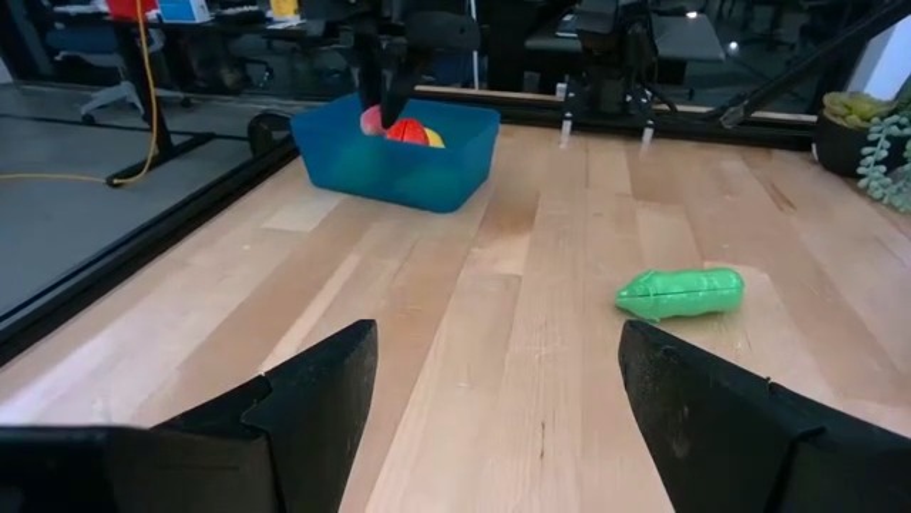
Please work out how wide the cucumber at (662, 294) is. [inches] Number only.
1.2
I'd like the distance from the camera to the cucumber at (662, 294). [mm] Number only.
300
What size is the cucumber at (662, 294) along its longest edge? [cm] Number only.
8.3
